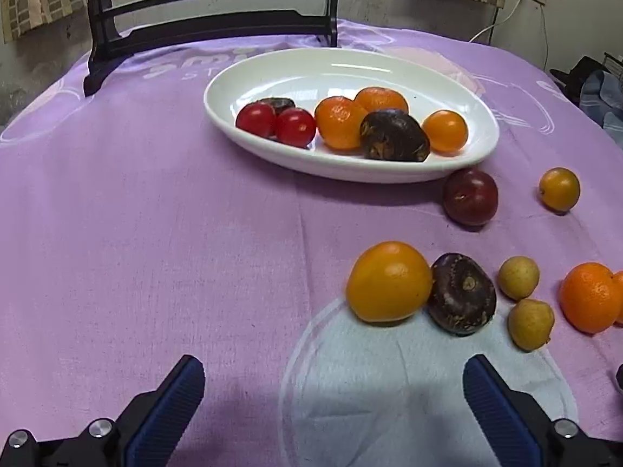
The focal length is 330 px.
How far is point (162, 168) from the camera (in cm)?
21.9
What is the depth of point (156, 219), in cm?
18.9
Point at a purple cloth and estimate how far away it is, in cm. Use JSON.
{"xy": [113, 241], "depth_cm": 17.6}
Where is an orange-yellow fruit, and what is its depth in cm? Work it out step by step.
Position in the image: (390, 282)
Endpoints: (349, 306), (425, 260)
Size in the image = √((425 - 349)² + (306 - 260)²) = 89 px
True size ≈ 4.1 cm
Distance = focal length × true size / size in the image = 330 × 4.1 / 89 = 15.2 cm
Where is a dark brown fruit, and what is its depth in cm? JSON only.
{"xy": [462, 301], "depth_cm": 15.3}
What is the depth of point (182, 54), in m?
0.366
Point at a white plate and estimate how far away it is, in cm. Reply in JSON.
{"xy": [306, 77], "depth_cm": 31.7}
